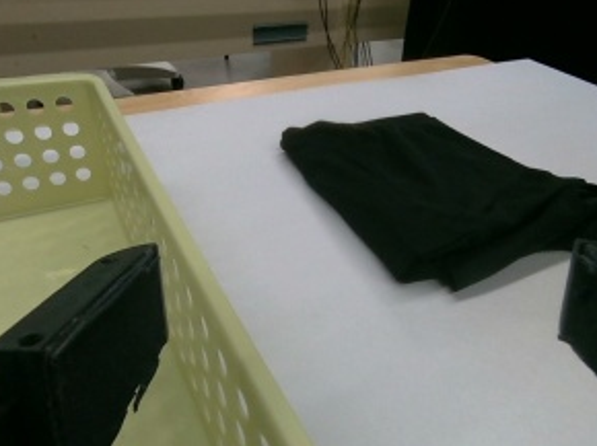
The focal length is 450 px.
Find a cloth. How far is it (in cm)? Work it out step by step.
Pixel: (439, 194)
Opposite edges: (280, 143), (541, 251)
Apparent span = sqrt((541 - 280)^2 + (251 - 143)^2) = 282 px
Real span: about 20.5 cm
Depth = focal length * real span / apparent span = 450 * 20.5 / 282 = 32.7 cm
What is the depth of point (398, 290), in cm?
26.0
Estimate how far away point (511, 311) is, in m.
0.25
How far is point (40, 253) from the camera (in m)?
0.26
